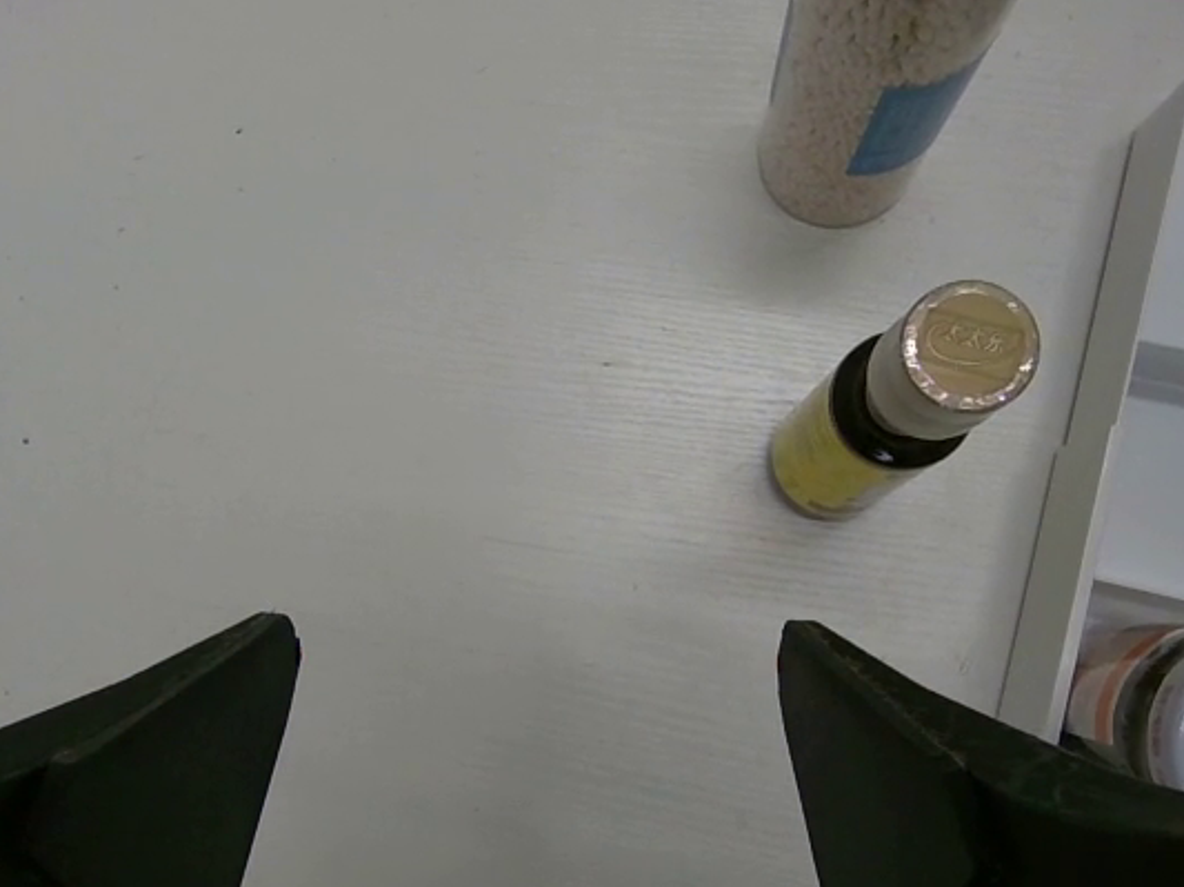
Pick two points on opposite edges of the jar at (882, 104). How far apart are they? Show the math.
Physical span ≈ 5.4 cm
Opposite edges: (774, 81), (945, 118)
Apparent span = √((945 - 774)² + (118 - 81)²) = 175 px
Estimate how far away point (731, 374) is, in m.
0.330
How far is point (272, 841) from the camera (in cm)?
33.7
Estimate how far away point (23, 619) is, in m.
0.355
